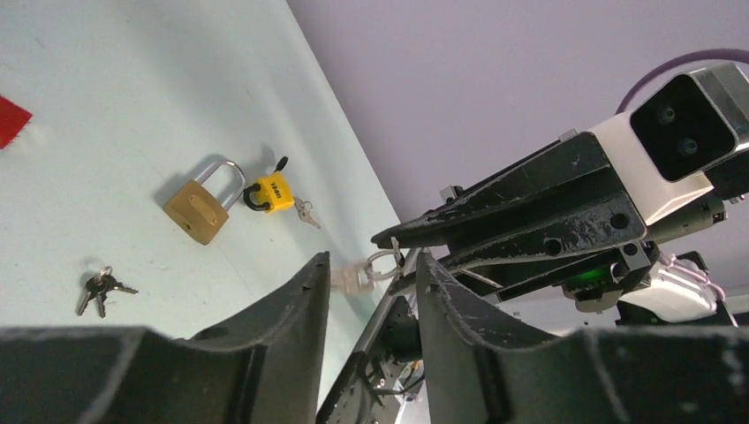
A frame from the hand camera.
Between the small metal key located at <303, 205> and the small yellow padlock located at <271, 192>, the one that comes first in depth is the small yellow padlock.
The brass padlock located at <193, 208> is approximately 5.2cm in width.
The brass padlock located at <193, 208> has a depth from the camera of 38.6cm.
